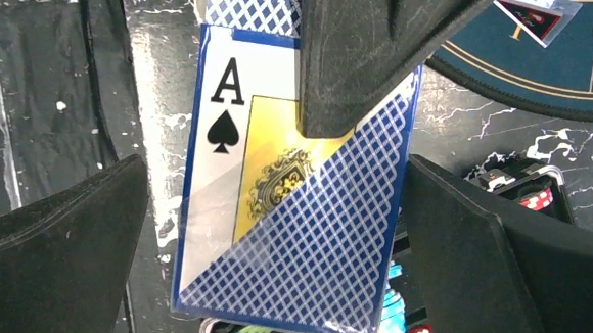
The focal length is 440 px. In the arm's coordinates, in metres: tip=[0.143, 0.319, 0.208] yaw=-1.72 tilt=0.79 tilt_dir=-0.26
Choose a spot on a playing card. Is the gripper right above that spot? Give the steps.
Playing card: pixel (291, 202)
Where the gripper would land: (273, 161)
Error right in the image ≈ 0.003 m
Error up in the image ≈ -0.008 m
Image right, in the arm's axes = (cos(yaw), sin(yaw)) = (cos(-1.72), sin(-1.72)) = (-0.149, -0.989)
Image up, in the arm's axes = (-sin(yaw), cos(yaw)) = (0.989, -0.149)
Move = error right × image right + error up × image up = 0.003 × (-0.149, -0.989) + (-0.008) × (0.989, -0.149) = (-0.008, -0.002) m
Target = tip + move = (0.143, 0.319) + (-0.008, -0.002) = (0.135, 0.317) m
Length of the move = √((-0.008)² + (-0.002)²) = 0.008 m
Lined up (within 0.02 m)? 0.008 < 0.02, so yes
